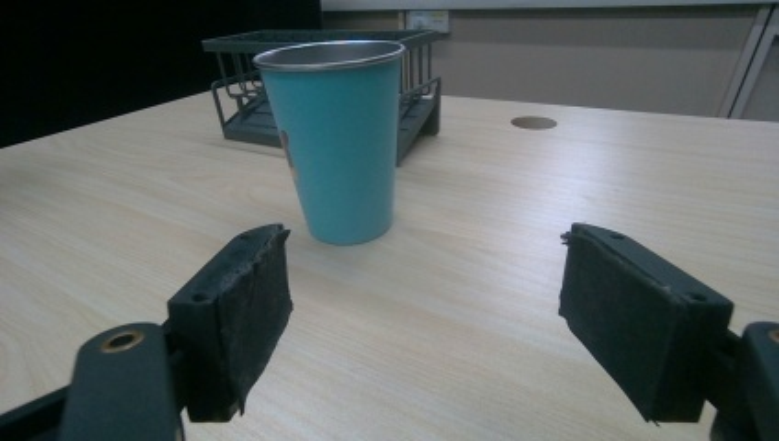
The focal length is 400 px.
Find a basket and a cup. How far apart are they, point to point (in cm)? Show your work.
Basket: pixel (250, 124), depth ~ 44.9 cm
Cup: pixel (331, 79), depth ~ 19.8 cm
Offset in the image plane ~ 13.3 cm
Depth offset = 44.9 - 19.8 = 25.1 cm
Distance = sqrt(offset in the image plane**2 + depth offset**2) = sqrt(13.3**2 + 25.1**2) = 28.4 cm
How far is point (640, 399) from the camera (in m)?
0.07
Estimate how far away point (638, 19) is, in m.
1.32
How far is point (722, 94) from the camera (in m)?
1.31
